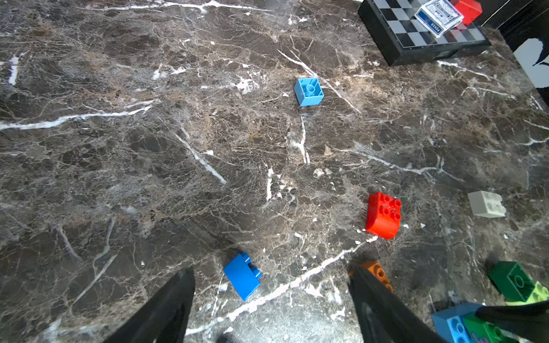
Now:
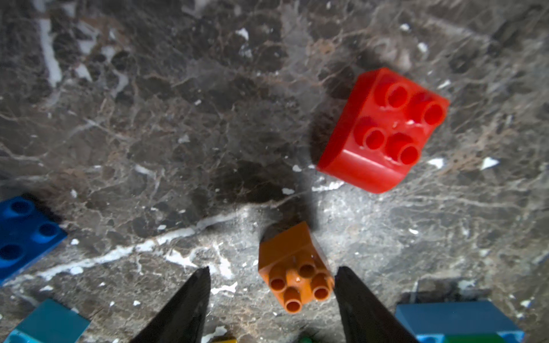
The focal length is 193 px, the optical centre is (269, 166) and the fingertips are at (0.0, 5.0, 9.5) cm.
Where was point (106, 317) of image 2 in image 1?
out of view
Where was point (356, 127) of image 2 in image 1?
[379, 209]
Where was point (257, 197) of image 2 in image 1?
[346, 246]
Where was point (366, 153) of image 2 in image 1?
[385, 217]
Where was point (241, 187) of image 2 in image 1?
[338, 242]
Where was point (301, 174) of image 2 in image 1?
[361, 234]
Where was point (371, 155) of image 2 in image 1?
[386, 218]
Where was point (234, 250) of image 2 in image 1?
[340, 280]
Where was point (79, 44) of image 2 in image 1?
[280, 186]
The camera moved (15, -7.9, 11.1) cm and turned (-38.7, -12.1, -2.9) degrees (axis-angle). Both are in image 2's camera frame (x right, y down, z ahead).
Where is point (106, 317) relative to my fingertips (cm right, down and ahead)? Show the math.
Match in image 1: out of view, so can't triangulate
Estimated depth ≈ 13.4 cm
Right of the camera ≈ -11.4 cm
Down from the camera ≈ 9.9 cm
From the fingertips = (right, down, depth) - fingertips = (-11.4, 9.9, 13.4) - (0.0, 5.0, 9.5) = (-11.4, 4.9, 3.9) cm
Would the fingertips close on that exact spot? no
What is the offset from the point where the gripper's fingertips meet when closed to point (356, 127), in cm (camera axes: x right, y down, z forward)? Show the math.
Match in image 1: (379, 209)
Lens distortion: small, but non-square pixels can throw off triangulation
Estimated depth ≈ 7.9 cm
Right of the camera = (x - centre x) × depth / focal length = (356 - 269) × 7.9 / 193 = 3.6 cm
Down from the camera = (y - centre y) × depth / focal length = (127 - 166) × 7.9 / 193 = -1.6 cm
From the fingertips = (right, down, depth) - fingertips = (3.6, -1.6, 7.9) - (0.0, 5.0, 9.5) = (3.6, -6.6, -1.6) cm
Would the fingertips close on that exact spot? no
